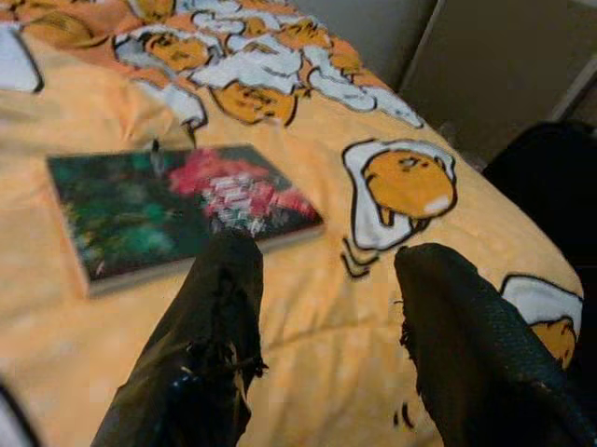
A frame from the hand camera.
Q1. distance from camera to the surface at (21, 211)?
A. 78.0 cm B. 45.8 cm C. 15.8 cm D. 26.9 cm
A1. D.

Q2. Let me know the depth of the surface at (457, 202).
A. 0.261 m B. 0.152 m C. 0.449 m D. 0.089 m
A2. C.

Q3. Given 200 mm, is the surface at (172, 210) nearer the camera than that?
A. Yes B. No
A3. B.

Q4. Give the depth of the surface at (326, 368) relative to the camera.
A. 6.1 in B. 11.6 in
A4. B.

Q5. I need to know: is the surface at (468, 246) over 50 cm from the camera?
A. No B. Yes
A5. A.

